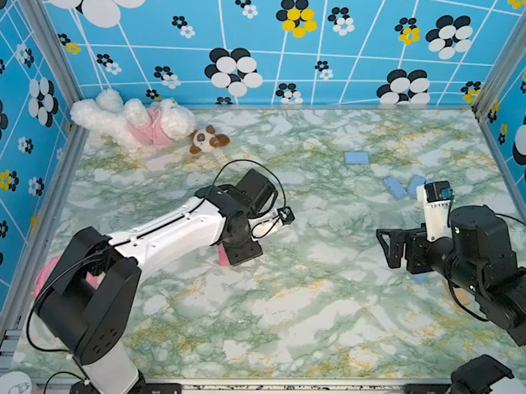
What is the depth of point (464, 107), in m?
1.25
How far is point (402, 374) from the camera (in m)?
0.79
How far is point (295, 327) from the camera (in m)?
0.84
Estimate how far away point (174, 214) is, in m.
0.58
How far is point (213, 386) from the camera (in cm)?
78.5
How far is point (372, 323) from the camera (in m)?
0.85
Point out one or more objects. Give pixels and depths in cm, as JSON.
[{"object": "white pink plush toy", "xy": [133, 125], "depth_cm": 103.6}, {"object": "small brown white plush dog", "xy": [206, 140], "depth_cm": 111.2}]
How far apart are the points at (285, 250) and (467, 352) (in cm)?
40.3
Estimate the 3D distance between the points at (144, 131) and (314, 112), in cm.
48.7
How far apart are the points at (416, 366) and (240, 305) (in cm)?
35.5
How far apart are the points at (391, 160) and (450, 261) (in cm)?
50.5
